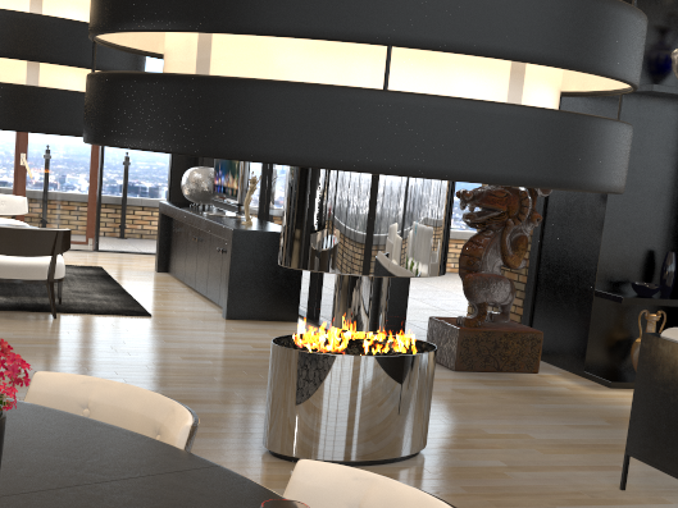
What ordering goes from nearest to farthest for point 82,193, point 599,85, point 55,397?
point 599,85, point 55,397, point 82,193

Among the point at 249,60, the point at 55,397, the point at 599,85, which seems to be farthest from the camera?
the point at 55,397

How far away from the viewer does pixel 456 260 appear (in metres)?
8.58

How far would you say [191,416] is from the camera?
2578 millimetres

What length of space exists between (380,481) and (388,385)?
2.99 m

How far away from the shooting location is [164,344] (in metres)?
7.79

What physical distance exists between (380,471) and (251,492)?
10.0 ft

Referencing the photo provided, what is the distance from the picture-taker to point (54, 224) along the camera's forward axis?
515 inches

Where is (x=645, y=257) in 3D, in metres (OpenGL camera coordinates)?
(2.18, -0.03, -8.13)

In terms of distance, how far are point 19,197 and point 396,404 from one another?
24.3 feet

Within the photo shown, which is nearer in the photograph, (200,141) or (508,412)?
(200,141)

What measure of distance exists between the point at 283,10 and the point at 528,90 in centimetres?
25

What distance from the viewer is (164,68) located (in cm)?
109

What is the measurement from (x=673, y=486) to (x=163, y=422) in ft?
11.3

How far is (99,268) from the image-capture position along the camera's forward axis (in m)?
11.6

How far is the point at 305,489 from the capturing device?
2.27m

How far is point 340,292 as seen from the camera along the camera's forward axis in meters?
5.31

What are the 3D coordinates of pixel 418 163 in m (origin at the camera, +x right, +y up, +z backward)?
(0.06, 0.07, -0.89)

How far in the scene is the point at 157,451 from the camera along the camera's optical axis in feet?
7.79

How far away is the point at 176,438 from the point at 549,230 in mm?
6473

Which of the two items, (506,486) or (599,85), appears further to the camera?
(506,486)

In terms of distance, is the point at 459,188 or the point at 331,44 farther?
the point at 459,188

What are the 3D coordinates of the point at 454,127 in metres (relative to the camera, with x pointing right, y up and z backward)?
(0.09, 0.10, -0.90)
